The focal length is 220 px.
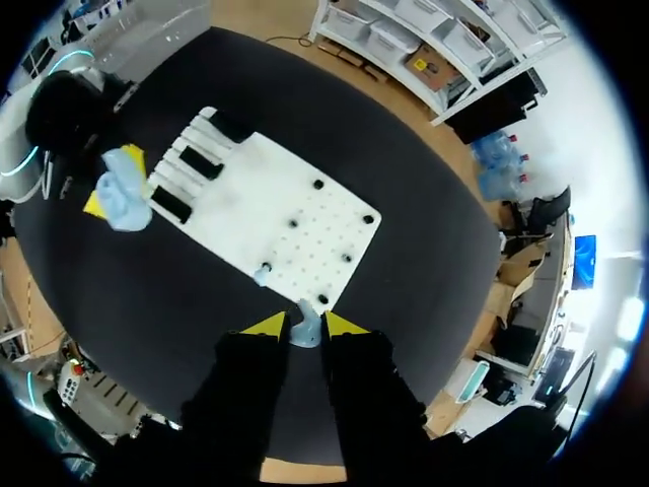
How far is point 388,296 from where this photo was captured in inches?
11.46

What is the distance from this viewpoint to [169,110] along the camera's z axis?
22.8cm

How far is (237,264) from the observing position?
0.794 feet

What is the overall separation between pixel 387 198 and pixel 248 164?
19.8cm

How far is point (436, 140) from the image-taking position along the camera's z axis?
4.254ft

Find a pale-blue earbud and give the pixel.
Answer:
(303,334)

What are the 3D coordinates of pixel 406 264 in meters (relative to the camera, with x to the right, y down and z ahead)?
(0.141, 0.041, 0.300)

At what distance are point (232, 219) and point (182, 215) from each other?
0.06m

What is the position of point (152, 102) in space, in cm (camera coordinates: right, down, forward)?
(-25.4, -21.4, 21.9)

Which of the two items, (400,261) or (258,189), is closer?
(258,189)

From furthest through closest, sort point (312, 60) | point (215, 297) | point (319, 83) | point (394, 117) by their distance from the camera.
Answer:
point (312, 60) > point (394, 117) > point (319, 83) > point (215, 297)

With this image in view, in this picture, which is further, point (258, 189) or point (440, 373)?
point (440, 373)

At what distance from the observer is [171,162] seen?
22.3 cm

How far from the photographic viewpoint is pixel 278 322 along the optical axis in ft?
0.32

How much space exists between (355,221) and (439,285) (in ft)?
0.65

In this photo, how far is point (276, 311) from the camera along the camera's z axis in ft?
0.84

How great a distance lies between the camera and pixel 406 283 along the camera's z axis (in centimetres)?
29.9

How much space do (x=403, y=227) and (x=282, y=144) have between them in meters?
0.21
